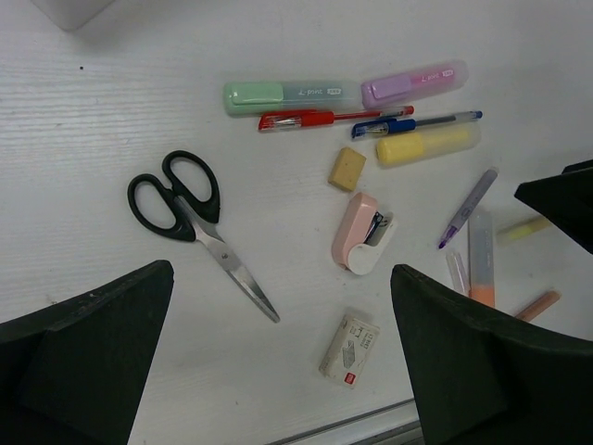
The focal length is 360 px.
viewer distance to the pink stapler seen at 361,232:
29.8 centimetres.
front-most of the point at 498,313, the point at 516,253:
The point at 498,313.
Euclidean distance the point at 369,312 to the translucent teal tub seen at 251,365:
No translucent teal tub visible.
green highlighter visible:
Yes.
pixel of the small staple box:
350,348
